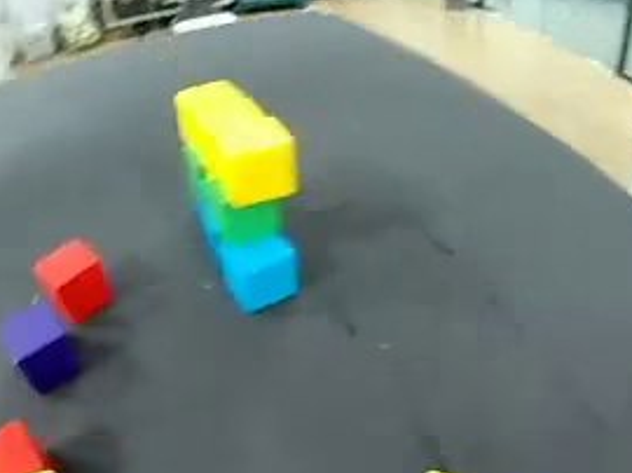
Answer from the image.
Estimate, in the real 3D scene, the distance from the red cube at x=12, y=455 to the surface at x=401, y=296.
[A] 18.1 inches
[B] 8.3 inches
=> B
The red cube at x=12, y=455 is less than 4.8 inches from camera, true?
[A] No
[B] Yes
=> A
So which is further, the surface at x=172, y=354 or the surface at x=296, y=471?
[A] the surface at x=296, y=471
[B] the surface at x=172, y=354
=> B
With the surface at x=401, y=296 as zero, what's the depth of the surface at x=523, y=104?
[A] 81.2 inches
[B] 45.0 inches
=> A
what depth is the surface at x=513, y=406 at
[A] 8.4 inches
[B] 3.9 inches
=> A
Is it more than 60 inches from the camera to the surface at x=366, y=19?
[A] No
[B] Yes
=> B
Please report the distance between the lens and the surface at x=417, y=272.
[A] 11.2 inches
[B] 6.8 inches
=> A
